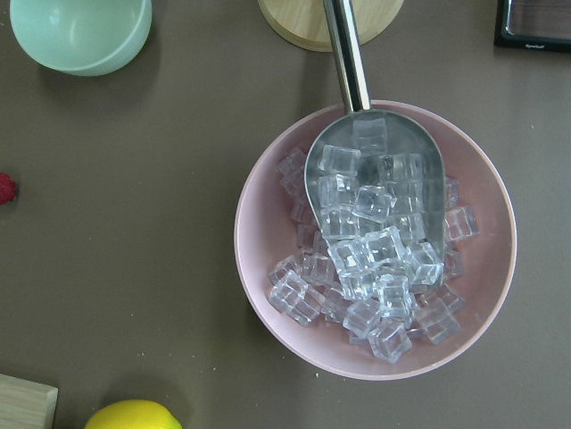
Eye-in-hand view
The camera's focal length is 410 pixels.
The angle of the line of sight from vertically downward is 8°.
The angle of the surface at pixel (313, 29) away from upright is 88°.
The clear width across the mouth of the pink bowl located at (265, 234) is 7.5 inches.
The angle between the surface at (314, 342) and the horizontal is 77°.
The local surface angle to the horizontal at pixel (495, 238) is 79°.
